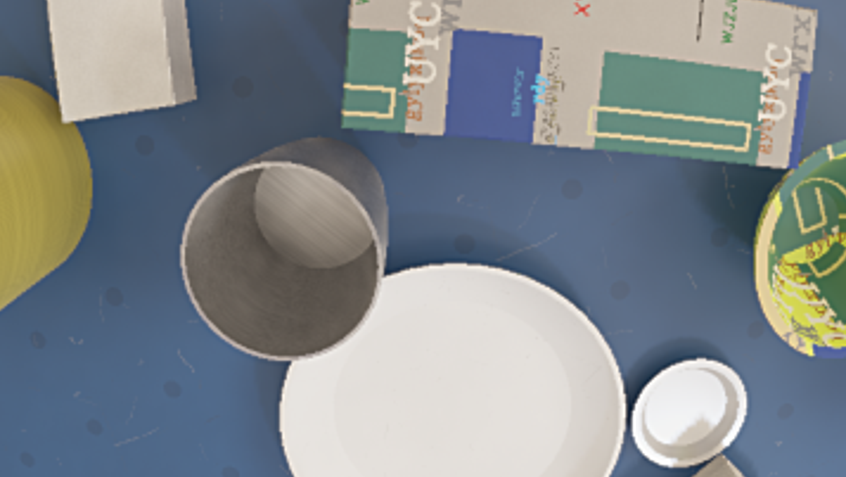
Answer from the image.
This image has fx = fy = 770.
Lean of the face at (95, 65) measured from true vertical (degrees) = 90
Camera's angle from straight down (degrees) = 15
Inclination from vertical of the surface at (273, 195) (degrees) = 90
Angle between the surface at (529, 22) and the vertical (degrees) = 90
